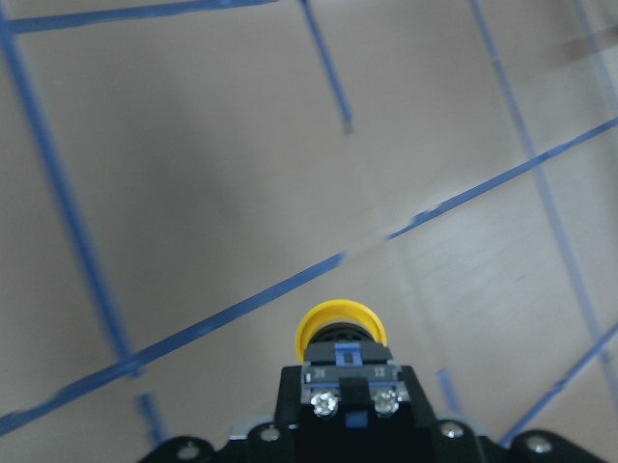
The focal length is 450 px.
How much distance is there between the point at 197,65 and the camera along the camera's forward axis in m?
0.368

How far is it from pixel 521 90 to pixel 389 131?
0.912 ft

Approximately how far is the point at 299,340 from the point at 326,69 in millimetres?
312

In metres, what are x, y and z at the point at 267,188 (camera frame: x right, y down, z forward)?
(-0.039, -0.036, 0.384)

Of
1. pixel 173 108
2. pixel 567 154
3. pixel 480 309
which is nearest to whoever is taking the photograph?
pixel 173 108

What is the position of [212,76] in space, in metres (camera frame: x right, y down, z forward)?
(-0.084, -0.129, 0.374)

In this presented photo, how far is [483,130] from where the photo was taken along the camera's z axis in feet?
1.851

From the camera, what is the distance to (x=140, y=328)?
1.021 feet

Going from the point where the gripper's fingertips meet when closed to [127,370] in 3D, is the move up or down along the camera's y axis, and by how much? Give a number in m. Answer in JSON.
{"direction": "down", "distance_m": 0.037}

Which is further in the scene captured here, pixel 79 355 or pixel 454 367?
pixel 454 367

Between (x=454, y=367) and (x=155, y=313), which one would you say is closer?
(x=155, y=313)

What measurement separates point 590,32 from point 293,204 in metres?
0.708

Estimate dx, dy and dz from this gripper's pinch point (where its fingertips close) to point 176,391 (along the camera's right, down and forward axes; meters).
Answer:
(-0.109, 0.056, 0.157)

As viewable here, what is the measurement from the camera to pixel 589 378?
606 mm

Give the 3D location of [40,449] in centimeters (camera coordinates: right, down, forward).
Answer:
(-16.6, 13.3, 27.0)

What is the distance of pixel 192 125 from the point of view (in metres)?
0.357

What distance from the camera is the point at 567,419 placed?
564 mm

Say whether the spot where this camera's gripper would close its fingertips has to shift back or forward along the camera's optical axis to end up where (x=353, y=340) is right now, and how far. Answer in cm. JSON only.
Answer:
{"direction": "forward", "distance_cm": 3.7}

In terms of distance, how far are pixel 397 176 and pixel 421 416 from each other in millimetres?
369

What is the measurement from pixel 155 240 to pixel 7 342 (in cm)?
10.9

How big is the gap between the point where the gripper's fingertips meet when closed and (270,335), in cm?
21.0

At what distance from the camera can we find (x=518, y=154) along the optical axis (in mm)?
597

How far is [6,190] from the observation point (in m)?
0.282

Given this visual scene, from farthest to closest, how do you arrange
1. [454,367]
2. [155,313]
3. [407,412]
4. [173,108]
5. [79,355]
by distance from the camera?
[454,367], [173,108], [155,313], [79,355], [407,412]

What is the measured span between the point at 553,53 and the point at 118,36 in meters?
0.647

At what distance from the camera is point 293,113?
41.2 cm

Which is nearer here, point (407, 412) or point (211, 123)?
point (407, 412)
